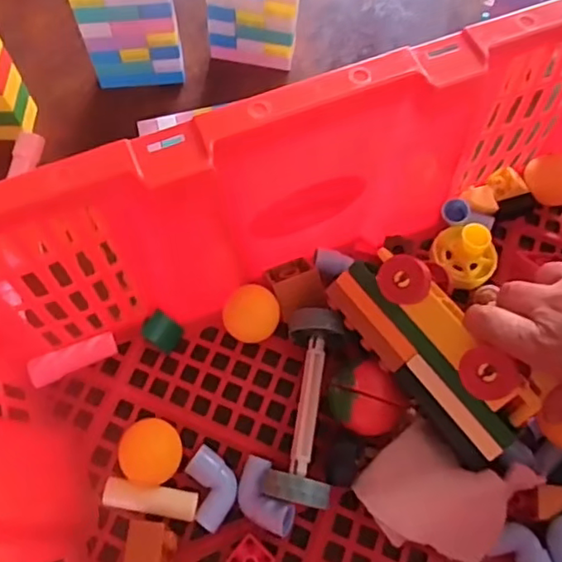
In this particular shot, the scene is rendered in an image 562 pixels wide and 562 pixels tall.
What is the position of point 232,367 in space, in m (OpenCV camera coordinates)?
(-0.032, 0.054, 0.394)

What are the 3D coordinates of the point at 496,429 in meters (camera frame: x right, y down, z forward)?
(0.111, 0.075, 0.324)

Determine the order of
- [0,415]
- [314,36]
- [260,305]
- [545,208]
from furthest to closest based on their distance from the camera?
[314,36], [545,208], [260,305], [0,415]

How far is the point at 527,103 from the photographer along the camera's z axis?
1.193ft

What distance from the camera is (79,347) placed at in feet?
1.257

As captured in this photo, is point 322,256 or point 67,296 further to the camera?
point 322,256

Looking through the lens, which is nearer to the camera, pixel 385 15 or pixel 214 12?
pixel 214 12

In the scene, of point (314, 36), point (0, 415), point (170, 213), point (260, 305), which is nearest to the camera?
point (170, 213)

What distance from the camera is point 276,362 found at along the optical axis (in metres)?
0.402

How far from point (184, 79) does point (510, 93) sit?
10.18 inches

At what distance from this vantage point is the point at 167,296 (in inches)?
15.22

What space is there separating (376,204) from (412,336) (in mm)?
97

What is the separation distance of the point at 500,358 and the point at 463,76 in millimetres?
145

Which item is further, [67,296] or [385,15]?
[385,15]

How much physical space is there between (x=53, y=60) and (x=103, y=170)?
278 millimetres

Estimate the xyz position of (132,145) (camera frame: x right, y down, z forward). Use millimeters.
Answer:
(-72, -66, 278)

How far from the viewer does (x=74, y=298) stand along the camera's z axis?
0.346m

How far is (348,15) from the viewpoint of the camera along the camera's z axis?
1.676 feet

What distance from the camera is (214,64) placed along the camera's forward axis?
0.496 metres

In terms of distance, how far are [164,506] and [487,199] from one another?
0.292 m

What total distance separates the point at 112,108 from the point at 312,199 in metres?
0.211

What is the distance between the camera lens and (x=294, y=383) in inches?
15.43

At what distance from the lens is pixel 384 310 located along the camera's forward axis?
1.163 ft
